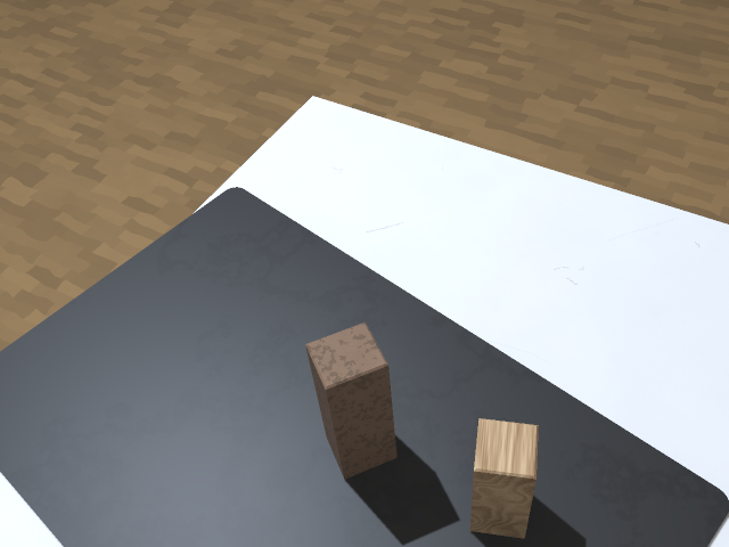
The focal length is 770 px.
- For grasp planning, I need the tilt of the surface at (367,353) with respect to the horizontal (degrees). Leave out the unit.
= 0
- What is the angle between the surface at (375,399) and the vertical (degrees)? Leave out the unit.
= 0
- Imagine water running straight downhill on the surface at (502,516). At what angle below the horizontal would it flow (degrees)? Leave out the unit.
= 90
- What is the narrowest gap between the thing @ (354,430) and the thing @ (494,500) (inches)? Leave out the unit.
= 1.4
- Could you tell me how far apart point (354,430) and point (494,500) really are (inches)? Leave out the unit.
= 2.5
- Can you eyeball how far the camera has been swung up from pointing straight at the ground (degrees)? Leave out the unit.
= 42
